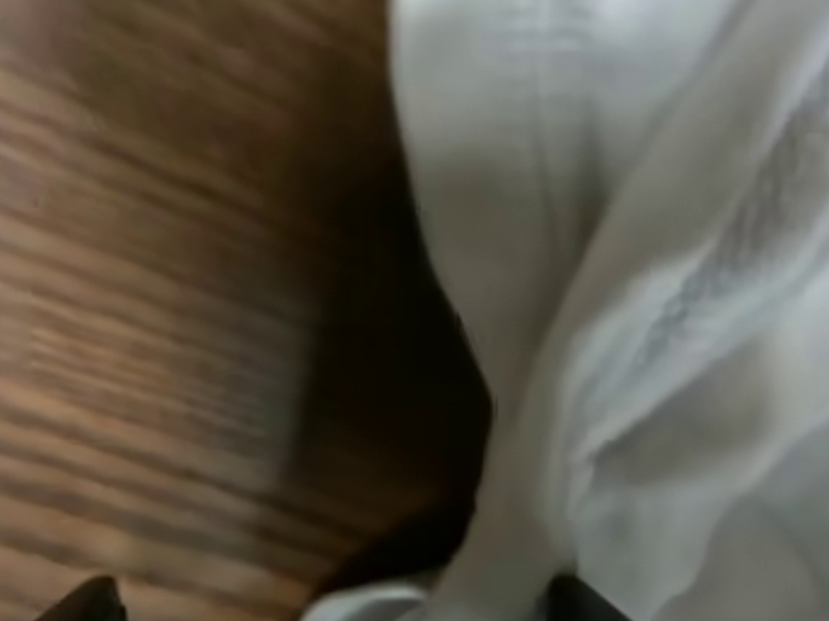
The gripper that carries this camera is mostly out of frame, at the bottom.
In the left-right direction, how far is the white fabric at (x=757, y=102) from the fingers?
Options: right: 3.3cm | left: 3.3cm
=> right: 3.3cm
